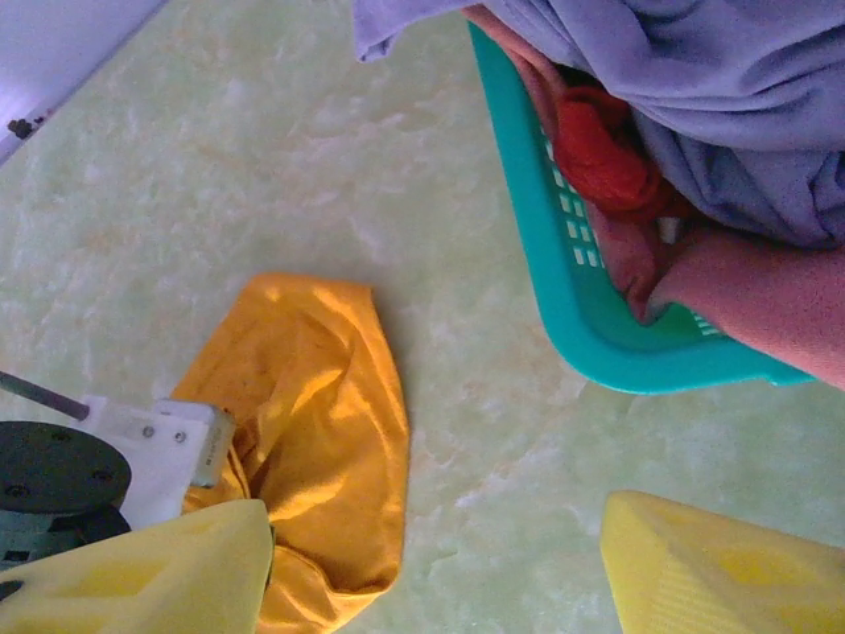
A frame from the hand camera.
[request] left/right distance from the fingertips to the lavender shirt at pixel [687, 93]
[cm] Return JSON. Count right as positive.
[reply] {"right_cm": 7.7}
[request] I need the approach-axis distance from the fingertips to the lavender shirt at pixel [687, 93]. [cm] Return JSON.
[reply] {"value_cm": 9.9}
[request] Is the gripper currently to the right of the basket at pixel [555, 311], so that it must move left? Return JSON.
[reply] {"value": false}
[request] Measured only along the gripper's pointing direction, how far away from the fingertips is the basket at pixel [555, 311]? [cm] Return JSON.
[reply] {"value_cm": 9.2}
